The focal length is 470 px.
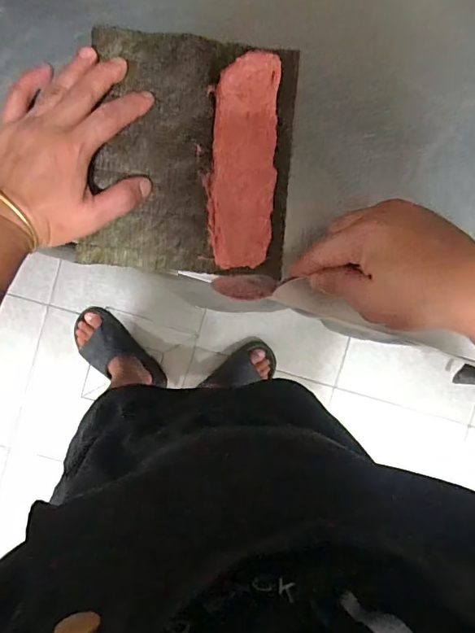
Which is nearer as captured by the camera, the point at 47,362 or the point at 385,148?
the point at 385,148

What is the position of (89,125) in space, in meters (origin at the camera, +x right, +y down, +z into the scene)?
(-0.119, -0.153, 0.375)

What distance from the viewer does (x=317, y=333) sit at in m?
1.252

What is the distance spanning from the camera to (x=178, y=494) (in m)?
0.314

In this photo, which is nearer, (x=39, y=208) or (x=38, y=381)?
(x=39, y=208)

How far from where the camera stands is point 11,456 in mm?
1239

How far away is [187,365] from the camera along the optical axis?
1.256 meters

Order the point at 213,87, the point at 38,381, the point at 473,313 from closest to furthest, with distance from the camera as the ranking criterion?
the point at 473,313 → the point at 213,87 → the point at 38,381

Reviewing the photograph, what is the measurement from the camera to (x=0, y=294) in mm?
344

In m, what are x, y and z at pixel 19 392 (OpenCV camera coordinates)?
(-0.591, 0.207, 1.275)

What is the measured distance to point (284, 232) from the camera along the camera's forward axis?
1.416 feet

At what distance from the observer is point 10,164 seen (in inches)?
14.65

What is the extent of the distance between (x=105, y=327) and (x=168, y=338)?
16.8cm

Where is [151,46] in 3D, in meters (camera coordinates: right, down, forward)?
(-0.075, -0.236, 0.411)

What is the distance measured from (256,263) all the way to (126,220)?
123mm

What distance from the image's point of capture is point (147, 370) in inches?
46.83

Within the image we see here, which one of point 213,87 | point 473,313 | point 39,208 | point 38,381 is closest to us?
point 473,313

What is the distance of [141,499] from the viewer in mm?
301

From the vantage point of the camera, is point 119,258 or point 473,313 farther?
point 119,258

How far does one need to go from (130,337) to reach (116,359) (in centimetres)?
8.6

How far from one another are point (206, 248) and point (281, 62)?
6.87 inches

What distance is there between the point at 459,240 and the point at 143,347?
1013mm

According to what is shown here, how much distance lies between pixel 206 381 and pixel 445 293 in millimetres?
1009
